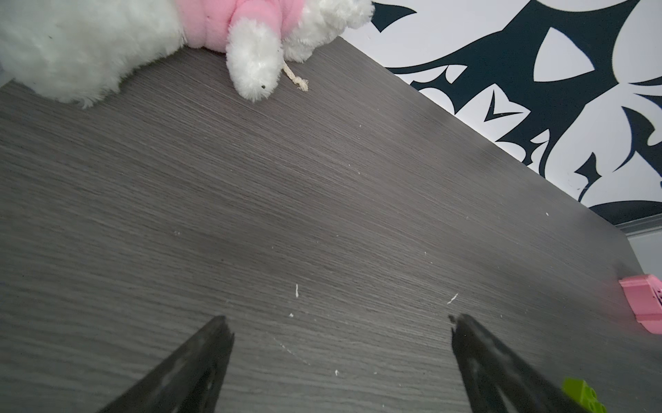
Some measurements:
planar TCP move to the pink shirt located at <208, 18>:
left: 0.111 m; up: 0.128 m
the pink shirt located at <208, 18> ahead of fingertips along the gripper's pointing direction:
0.180 m
